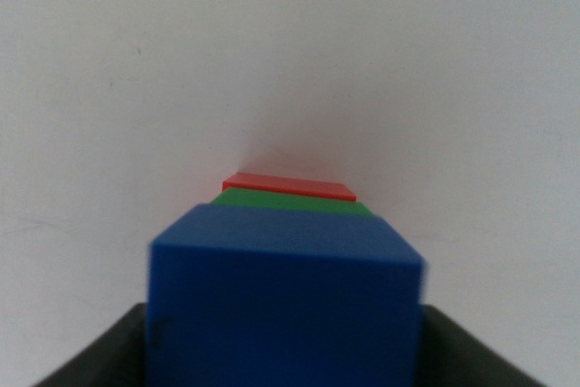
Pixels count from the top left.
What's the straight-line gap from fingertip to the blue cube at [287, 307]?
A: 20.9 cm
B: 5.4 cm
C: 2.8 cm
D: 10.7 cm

C

